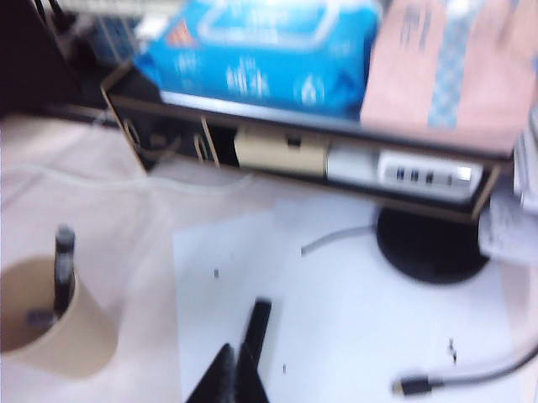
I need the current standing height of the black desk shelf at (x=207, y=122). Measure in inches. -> ~4.5 inches
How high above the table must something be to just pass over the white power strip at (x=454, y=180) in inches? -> ~3.6 inches
